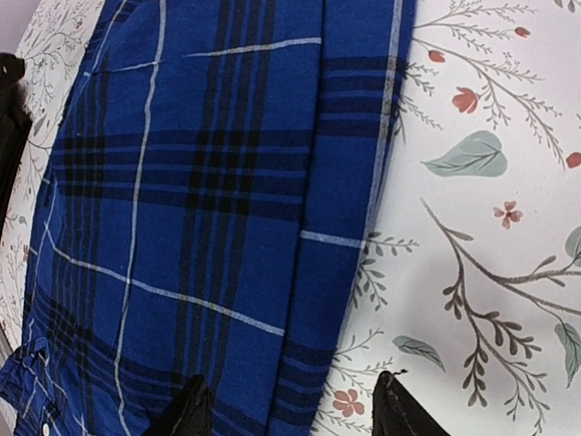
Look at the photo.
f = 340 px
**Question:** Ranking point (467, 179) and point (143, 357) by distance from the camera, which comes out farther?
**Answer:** point (143, 357)

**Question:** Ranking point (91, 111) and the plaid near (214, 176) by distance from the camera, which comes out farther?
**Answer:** point (91, 111)

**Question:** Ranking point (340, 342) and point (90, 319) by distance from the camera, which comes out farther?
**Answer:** point (90, 319)

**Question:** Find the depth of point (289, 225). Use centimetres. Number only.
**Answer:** 13.8

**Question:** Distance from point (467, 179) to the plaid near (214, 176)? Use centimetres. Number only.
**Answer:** 10.9

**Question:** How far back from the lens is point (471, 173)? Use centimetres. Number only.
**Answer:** 12.1

